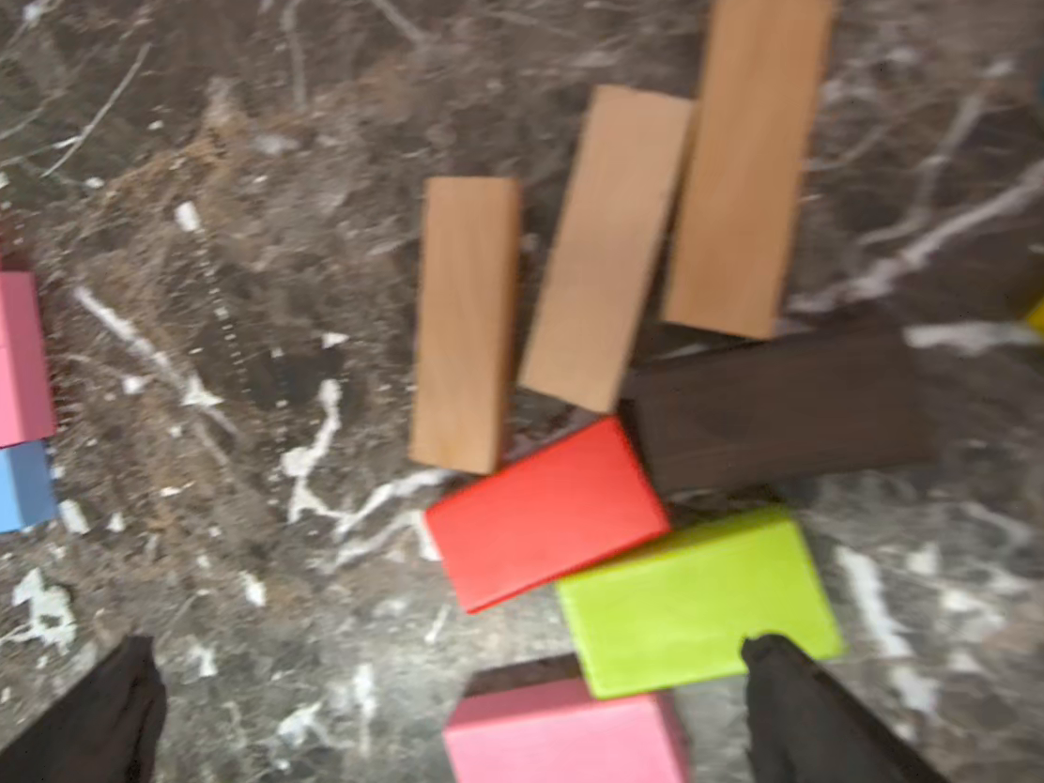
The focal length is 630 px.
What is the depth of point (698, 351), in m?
0.157
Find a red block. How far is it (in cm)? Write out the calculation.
Pixel: (565, 510)
Edges: (442, 560), (642, 473)
Apparent span = sqrt((642 - 442)^2 + (560 - 473)^2) = 218 px
True span ≈ 5.9 cm
Depth = focal length * true span / apparent span = 630 * 5.9 / 218 = 17.1 cm
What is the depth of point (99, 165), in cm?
23.5
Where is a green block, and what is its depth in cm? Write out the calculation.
Pixel: (666, 611)
Edges: (575, 644), (817, 577)
Apparent span = sqrt((817 - 575)^2 + (644 - 577)^2) = 251 px
True span ≈ 6.0 cm
Depth = focal length * true span / apparent span = 630 * 6.0 / 251 = 15.1 cm
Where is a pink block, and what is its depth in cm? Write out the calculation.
Pixel: (560, 760)
Edges: (451, 765), (681, 742)
Apparent span = sqrt((681 - 451)^2 + (765 - 742)^2) = 231 px
True span ≈ 6.3 cm
Depth = focal length * true span / apparent span = 630 * 6.3 / 231 = 17.2 cm
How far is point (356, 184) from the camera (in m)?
0.198
